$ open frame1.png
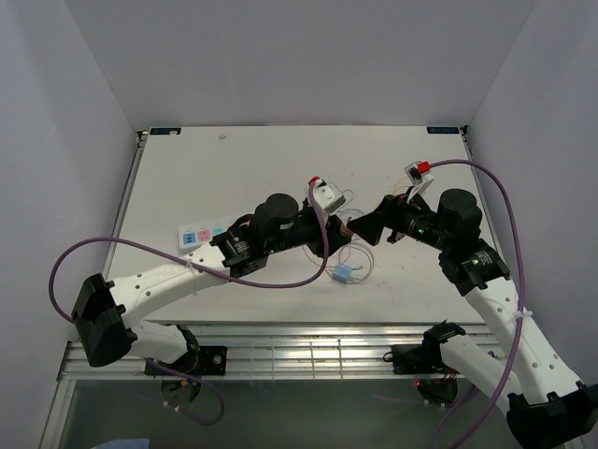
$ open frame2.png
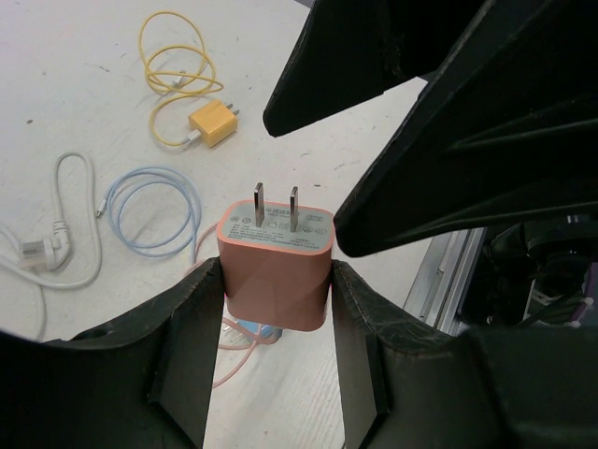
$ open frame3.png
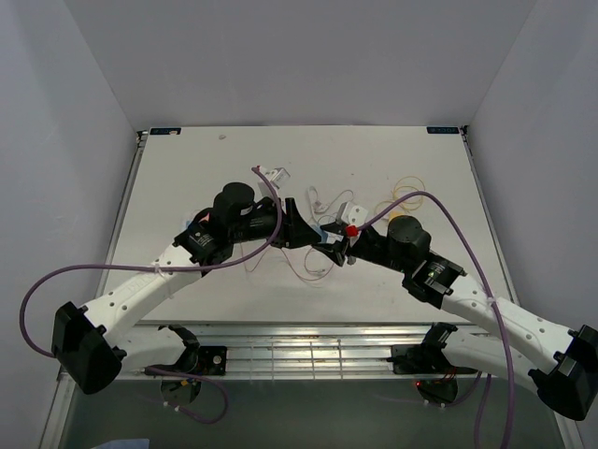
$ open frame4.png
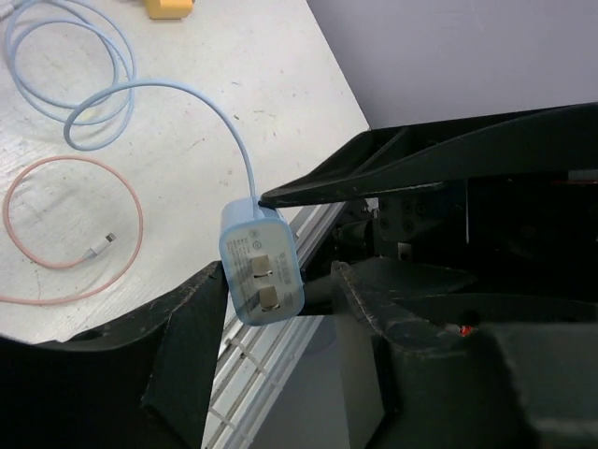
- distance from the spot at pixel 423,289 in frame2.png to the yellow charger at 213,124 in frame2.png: 31 cm
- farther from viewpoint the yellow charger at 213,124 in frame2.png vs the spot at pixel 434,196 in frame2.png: The yellow charger at 213,124 in frame2.png
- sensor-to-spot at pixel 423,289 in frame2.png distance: 42 cm
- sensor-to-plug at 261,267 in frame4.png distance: 14 cm
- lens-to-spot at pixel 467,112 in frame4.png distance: 63 cm
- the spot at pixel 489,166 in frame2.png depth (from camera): 9 cm
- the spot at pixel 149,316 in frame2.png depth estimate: 9 cm
